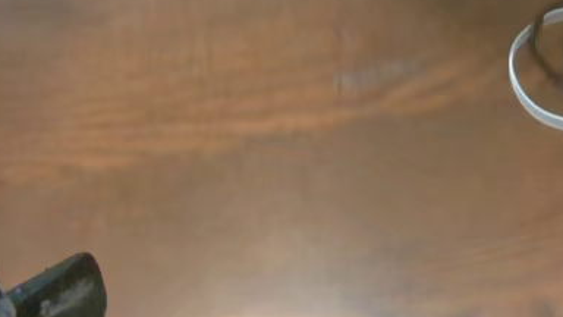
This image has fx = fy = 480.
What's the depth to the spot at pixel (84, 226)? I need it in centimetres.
Its depth is about 51 cm.
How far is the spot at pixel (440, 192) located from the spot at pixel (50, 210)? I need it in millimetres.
roughly 395 mm
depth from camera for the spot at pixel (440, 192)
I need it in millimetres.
Its depth is about 423 mm.
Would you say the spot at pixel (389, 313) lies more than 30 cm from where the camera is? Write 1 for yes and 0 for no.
1
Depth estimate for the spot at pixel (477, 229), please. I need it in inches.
16 in or so.
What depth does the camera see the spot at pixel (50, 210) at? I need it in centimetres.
Maybe 52 cm.
